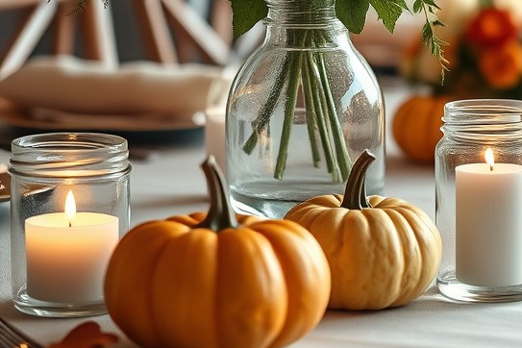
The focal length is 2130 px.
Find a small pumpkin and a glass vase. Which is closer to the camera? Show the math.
Small pumpkin: pixel (215, 282), depth ≈ 131.7 cm
Glass vase: pixel (300, 106), depth ≈ 156.8 cm
Comparison: 131.7 < 156.8
Closer to the camera: small pumpkin
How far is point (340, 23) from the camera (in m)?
1.58
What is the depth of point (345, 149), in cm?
157.3
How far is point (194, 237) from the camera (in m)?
1.33
